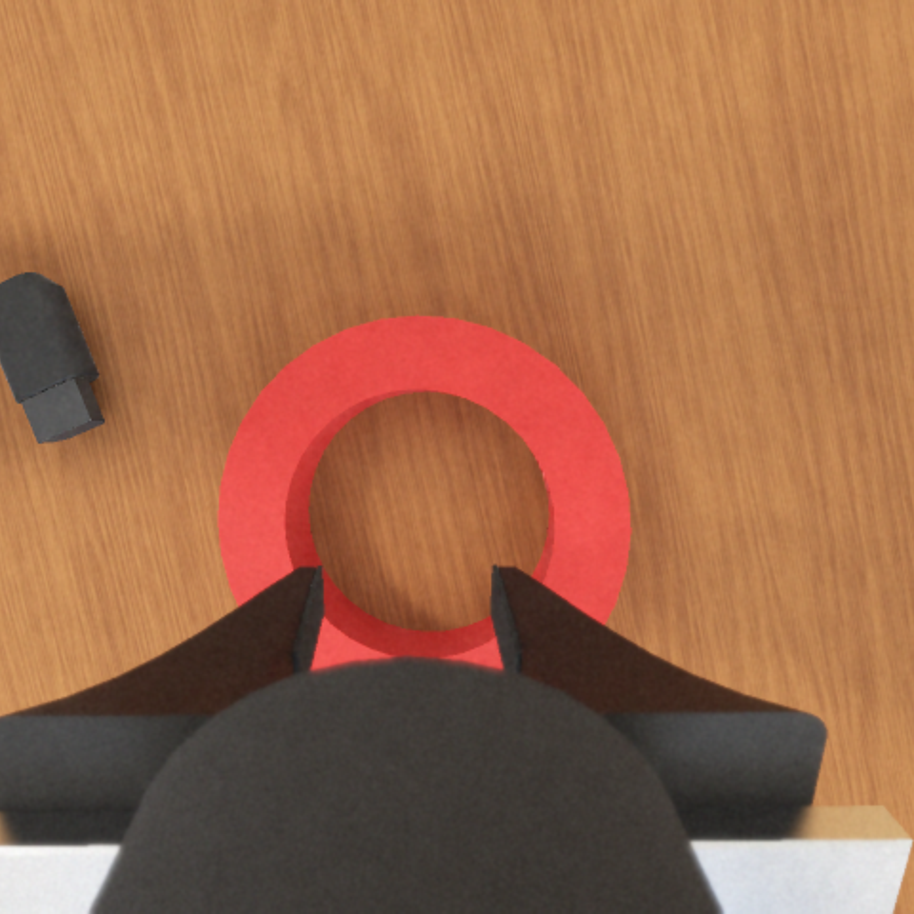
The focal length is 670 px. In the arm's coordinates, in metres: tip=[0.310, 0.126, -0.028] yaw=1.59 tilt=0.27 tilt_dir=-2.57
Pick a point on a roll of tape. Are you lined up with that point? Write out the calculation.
Roll of tape: pixel (400, 362)
Spot straight below the gripper: (435, 536)
Offset right in the image: about -0.007 m
Offset up in the image: about 0.052 m
Image right, in the arm's axes = (cos(yaw), sin(yaw)) = (cos(1.59), sin(1.59)) = (-0.019, 1.000)
Image up, in the arm's axes = (-sin(yaw), cos(yaw)) = (-1.000, -0.019)
Move = offset right * image right + offset up * image up = -0.007 * (-0.019, 1.000) + 0.052 * (-1.000, -0.019) = (-0.052, -0.008) m
Target = tip + move = (0.310, 0.126) + (-0.052, -0.008) = (0.258, 0.118) m
Distance to move = sqrt((-0.052)^2 + (-0.008)^2) = 0.053 m
Lined up (within 0.02 m)? 0.053 >= 0.02, so no
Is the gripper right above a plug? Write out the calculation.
Plug: pixel (42, 355)
Spot straight below the gripper: (435, 536)
Offset right in the image: about -0.120 m
Offset up in the image: about 0.055 m
Image right, in the arm's axes = (cos(yaw), sin(yaw)) = (cos(1.59), sin(1.59)) = (-0.019, 1.000)
Image up, in the arm's axes = (-sin(yaw), cos(yaw)) = (-1.000, -0.019)
Move = offset right * image right + offset up * image up = -0.120 * (-0.019, 1.000) + 0.055 * (-1.000, -0.019) = (-0.053, -0.121) m
Target = tip + move = (0.310, 0.126) + (-0.053, -0.121) = (0.257, 0.005) m
Distance to move = sqrt((-0.053)^2 + (-0.121)^2) = 0.132 m
Lined up (within 0.02 m)? 0.132 >= 0.02, so no
